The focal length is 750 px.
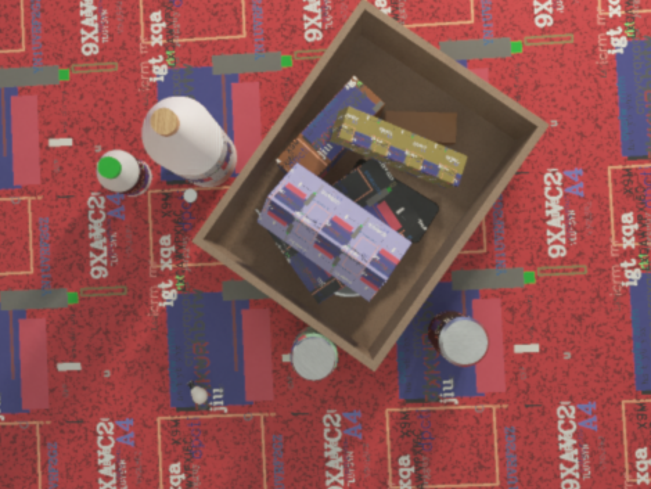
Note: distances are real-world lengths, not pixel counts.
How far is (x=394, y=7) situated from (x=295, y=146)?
0.279 m

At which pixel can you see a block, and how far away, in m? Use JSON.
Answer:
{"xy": [425, 125], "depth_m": 1.102}

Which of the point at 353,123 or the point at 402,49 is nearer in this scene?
the point at 353,123

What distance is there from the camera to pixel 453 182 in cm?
103.7

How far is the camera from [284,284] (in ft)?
3.676

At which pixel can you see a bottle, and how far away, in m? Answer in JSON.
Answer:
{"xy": [123, 173], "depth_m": 1.018}

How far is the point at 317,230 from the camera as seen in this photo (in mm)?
963

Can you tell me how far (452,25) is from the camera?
1.130 metres

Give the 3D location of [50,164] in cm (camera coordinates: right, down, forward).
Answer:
(-42.1, -12.3, 112.7)

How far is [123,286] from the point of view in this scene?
3.686ft

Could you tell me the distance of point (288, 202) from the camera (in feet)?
3.183

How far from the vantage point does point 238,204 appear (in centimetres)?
110.0

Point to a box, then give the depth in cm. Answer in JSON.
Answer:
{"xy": [319, 133], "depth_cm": 103.6}

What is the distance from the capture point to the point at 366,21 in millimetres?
1054

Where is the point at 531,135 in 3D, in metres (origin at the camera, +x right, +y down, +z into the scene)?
(0.274, -0.146, 1.017)

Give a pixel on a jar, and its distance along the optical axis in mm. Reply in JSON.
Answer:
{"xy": [313, 355], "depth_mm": 985}

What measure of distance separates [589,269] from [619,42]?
0.338 m

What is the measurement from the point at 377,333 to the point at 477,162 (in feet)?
0.959

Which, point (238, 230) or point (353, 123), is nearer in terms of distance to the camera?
point (353, 123)

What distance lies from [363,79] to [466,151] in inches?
7.34
